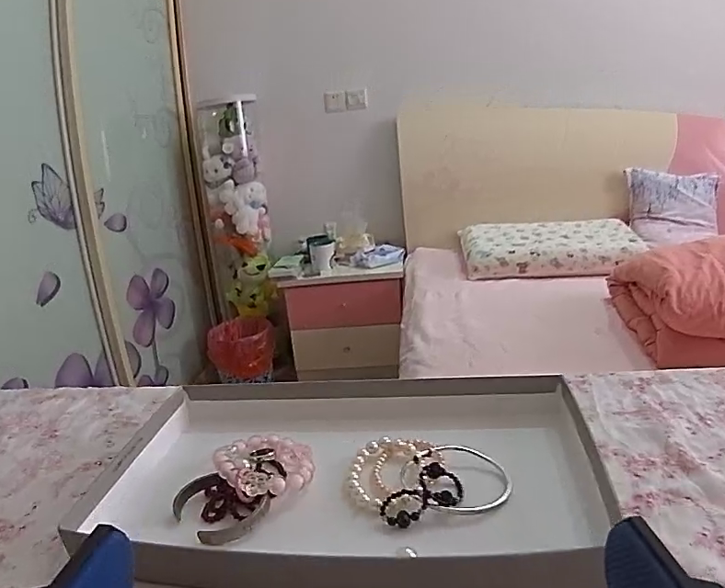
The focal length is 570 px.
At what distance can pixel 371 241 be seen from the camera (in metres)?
2.303

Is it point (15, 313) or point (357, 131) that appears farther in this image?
point (357, 131)

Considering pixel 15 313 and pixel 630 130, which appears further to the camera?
pixel 630 130

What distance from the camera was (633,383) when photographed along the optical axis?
0.480 m

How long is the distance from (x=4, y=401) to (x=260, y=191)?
5.787 feet

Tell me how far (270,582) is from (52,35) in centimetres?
172.8

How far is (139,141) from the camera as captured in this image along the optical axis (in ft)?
6.363

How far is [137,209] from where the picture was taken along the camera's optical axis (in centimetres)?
192.0

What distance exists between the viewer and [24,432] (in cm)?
49.7

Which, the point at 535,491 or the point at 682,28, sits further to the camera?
the point at 682,28

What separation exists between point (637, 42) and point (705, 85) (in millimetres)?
369

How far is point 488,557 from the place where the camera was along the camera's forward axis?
0.247m

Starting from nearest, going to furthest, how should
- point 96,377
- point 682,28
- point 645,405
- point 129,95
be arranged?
point 645,405
point 96,377
point 129,95
point 682,28

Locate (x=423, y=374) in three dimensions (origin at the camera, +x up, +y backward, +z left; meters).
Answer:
(-0.180, -1.268, -0.138)

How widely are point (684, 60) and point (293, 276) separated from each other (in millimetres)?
1932

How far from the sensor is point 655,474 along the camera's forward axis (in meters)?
0.342

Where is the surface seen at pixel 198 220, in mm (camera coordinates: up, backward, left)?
(333, -2432, 721)

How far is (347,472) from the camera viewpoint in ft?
1.275

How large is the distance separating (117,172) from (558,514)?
183.1 cm

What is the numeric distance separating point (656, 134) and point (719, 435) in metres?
2.123

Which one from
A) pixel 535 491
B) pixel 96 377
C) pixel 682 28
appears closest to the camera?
pixel 535 491

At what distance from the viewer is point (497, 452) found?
1.294 ft

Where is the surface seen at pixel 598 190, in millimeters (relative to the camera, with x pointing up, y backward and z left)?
(446, -2180, -963)
